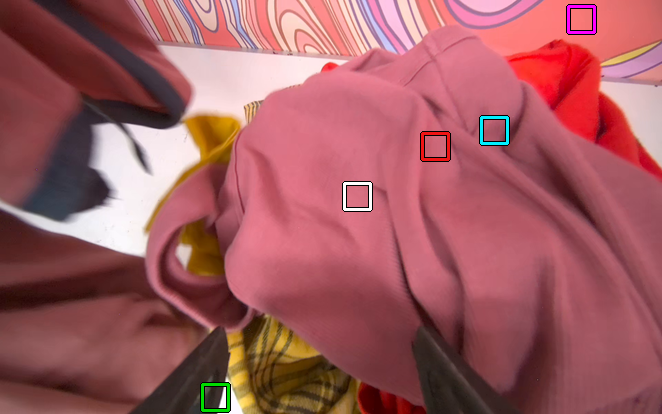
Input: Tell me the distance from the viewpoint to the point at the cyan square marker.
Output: 11.6 centimetres.
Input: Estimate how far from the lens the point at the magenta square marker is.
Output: 30.1 centimetres.
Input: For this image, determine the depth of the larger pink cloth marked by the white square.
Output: 12.5 centimetres.
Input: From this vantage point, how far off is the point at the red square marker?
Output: 11.8 centimetres.
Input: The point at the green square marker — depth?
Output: 8.2 centimetres.
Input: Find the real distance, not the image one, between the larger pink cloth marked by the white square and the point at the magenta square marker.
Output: 42.7 centimetres.
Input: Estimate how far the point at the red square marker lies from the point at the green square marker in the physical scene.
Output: 13.7 centimetres.
